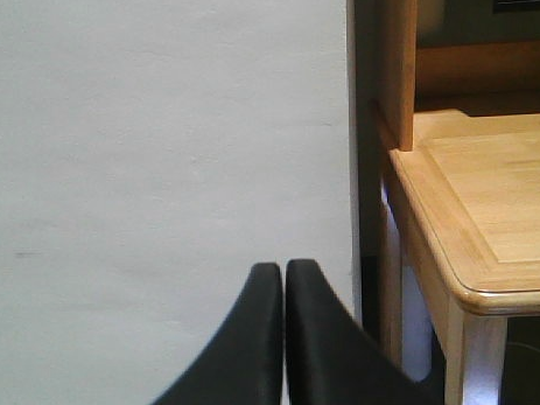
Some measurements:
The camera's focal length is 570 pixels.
Input: Tell me how far it is between the surface at (131, 155) and the surface at (275, 20). Give it in centimetres. No need to be exact. Number only.
Output: 26
Input: Tell me how far it is between the surface at (433, 295) and the surface at (258, 361). Give it in centimetres. No need to be exact. Number only.
Output: 51
Input: Tell me how far it is between the surface at (478, 220) and the surface at (149, 64). Give it in centimetres. No need to be exact. Number only.
Output: 42
Input: If I'm looking through this camera, how far away is the surface at (149, 64)? Give it in centimetres. No need to be exact. Number only.
Output: 71
Input: Looking at this photo, what's the depth of the surface at (131, 155)? Give it in centimetres. No need to be exact. Number only.
Output: 76
Input: How far from the camera would you say the surface at (258, 361) is? Give it in centimetres. No need to be exact. Number only.
Output: 8
Input: camera to the surface at (142, 93) distance pls
Give it in centimetres. No need to be exact. Number only.
Output: 72
